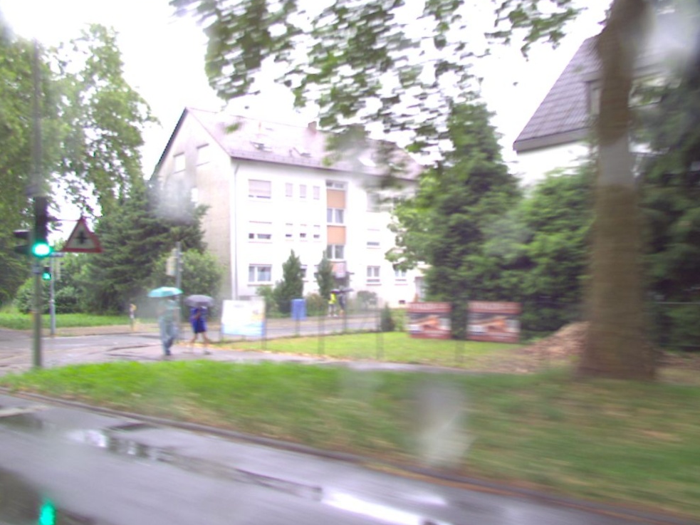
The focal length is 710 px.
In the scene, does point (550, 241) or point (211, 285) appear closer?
point (550, 241)

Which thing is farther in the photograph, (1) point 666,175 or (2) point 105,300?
(2) point 105,300

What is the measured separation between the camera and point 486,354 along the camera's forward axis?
19.6 metres

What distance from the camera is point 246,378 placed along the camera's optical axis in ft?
37.0

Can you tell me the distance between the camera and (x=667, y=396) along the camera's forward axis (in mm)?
7859

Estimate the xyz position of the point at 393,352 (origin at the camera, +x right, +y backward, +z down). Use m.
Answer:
(1.25, -20.32, 2.54)

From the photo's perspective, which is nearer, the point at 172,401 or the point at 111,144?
the point at 172,401

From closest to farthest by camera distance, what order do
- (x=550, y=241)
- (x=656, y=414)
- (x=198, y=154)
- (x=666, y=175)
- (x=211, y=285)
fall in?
(x=656, y=414), (x=666, y=175), (x=550, y=241), (x=211, y=285), (x=198, y=154)

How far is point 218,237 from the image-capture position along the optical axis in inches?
1894

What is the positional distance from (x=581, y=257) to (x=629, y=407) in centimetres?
1371

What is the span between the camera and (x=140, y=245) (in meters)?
44.0

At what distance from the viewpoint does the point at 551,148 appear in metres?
26.5

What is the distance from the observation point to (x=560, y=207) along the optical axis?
21755 millimetres

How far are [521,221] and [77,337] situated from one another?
19.6 metres

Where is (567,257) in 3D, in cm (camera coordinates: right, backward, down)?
(636, -2067, -14)

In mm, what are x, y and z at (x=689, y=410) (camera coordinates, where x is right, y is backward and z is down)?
(3532, -7267, 1501)

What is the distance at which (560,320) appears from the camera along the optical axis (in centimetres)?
2130

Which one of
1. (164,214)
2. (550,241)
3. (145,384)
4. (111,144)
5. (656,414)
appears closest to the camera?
(656,414)

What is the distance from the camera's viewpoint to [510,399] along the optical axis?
8.23 m

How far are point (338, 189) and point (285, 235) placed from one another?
6.63 meters

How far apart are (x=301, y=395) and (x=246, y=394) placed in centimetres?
86

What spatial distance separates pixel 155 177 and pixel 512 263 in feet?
96.0

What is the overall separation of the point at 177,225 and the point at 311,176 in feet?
38.5
